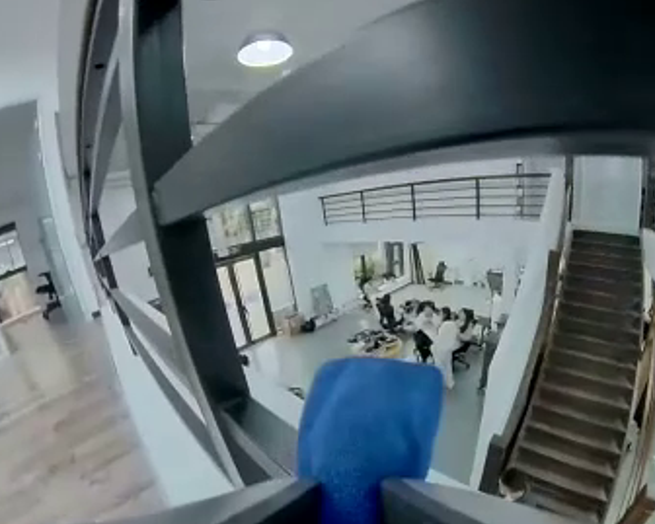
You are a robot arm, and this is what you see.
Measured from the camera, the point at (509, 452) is 8.4 ft away.
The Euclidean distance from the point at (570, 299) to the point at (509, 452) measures 7.9 ft.
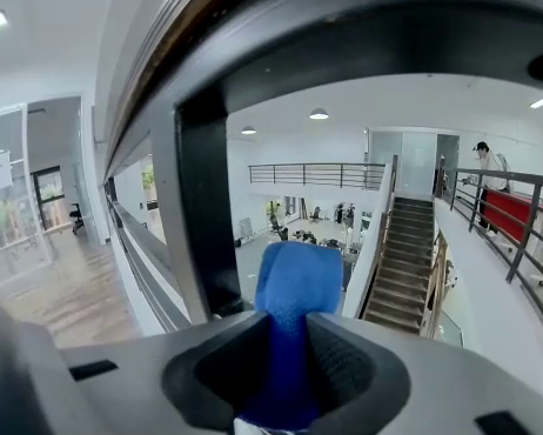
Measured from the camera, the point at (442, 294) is 7.0 ft away.
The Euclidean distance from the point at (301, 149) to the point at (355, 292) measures 19.4 ft.
